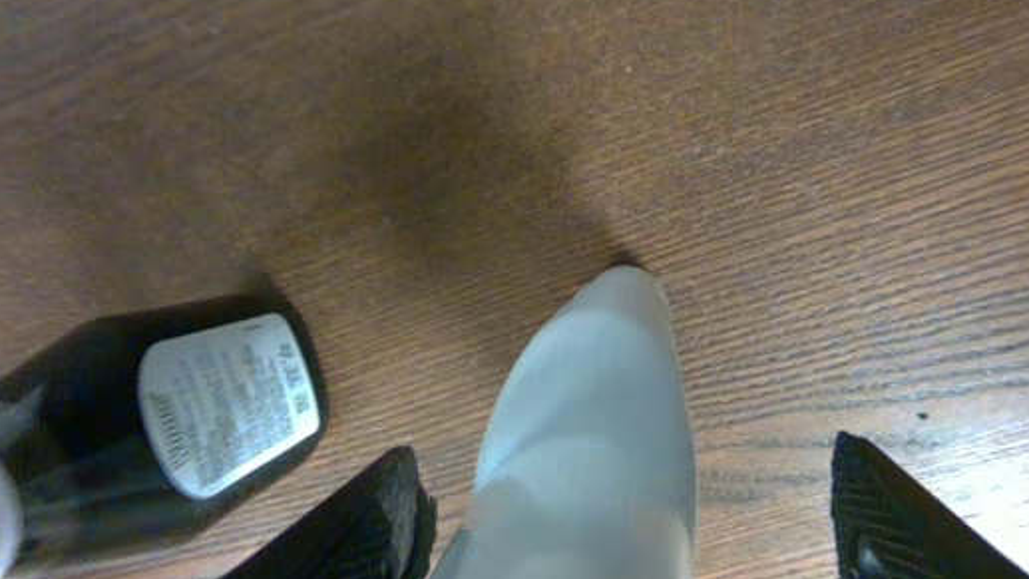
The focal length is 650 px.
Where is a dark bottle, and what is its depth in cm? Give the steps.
Location: (160, 414)
Opposite edges: (122, 316), (178, 541)
Size in pixels = √((178 − 122)² + (541 − 316)²) = 232 px
Actual size ≈ 5.0 cm
Distance from the camera = focal length × actual size ÷ size in pixels = 650 × 5.0 ÷ 232 = 14.0 cm
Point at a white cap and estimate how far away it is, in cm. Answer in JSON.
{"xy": [0, 510], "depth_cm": 9.8}
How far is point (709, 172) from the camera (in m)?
0.177
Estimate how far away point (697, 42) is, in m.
0.176
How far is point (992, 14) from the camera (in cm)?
16.8
